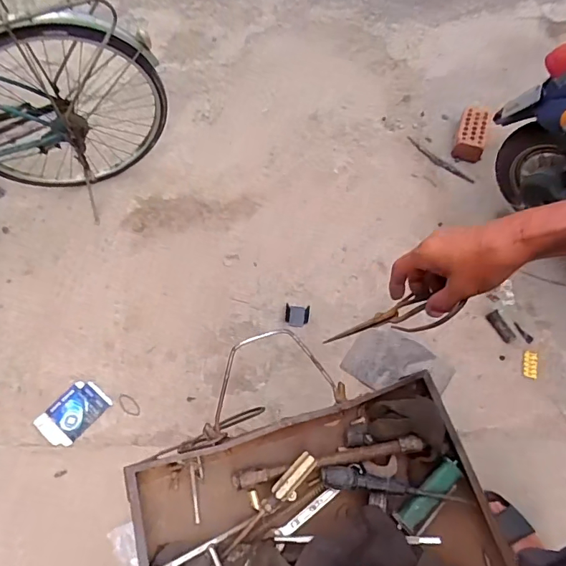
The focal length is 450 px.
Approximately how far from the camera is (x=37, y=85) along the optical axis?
1330 mm

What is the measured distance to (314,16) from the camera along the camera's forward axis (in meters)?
2.32

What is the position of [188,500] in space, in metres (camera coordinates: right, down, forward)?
(-0.117, 0.268, 0.555)

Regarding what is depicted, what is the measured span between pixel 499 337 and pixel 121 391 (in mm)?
1172

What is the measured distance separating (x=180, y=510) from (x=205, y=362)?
2.794 ft

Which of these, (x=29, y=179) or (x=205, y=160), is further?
(x=205, y=160)

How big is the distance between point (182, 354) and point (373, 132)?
4.019ft

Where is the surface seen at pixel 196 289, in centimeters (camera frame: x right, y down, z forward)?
(-28.6, 2.0, 149.5)

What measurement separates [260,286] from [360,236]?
0.42 metres

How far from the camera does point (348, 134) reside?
1901 mm

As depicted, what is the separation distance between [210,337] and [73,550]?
2.118 ft

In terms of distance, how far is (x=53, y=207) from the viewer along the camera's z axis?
1.66m

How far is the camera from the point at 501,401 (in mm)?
1323

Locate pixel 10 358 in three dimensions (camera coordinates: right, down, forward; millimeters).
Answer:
(-818, 227, 1353)

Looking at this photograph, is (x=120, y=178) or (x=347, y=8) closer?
(x=120, y=178)

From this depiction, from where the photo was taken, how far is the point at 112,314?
56.81 inches

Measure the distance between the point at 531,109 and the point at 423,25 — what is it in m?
1.26

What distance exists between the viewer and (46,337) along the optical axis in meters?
1.39

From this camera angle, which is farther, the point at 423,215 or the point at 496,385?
the point at 423,215

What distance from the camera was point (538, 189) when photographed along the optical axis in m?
1.38

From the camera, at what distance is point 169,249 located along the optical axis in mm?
1578

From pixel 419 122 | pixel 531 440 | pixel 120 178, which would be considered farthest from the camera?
pixel 419 122

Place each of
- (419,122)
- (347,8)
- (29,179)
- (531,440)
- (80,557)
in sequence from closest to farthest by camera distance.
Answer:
(80,557), (531,440), (29,179), (419,122), (347,8)
